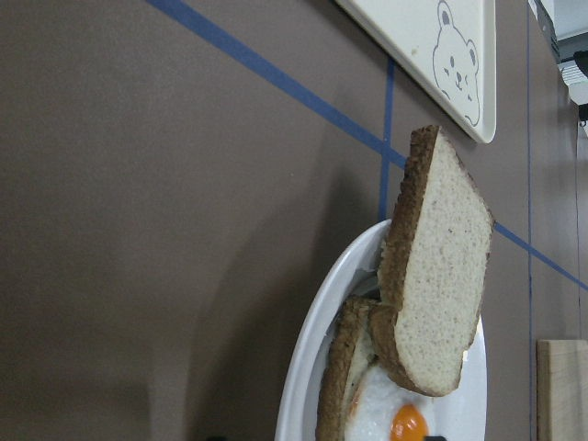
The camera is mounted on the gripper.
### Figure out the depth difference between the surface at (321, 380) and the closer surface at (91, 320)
7.3 cm

